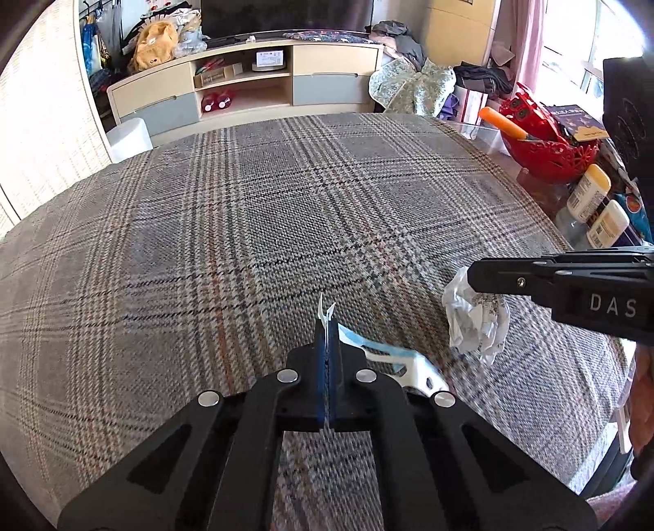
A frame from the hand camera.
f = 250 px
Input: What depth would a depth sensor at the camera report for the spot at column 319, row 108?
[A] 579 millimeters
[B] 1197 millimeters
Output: B
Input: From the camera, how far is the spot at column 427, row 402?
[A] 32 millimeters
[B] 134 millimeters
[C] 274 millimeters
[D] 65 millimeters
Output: D
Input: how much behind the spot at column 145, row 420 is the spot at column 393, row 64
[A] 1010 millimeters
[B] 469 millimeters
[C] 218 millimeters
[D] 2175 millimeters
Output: A
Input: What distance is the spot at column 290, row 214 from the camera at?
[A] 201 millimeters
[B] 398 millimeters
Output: A
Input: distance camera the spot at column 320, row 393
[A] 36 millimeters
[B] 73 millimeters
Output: B
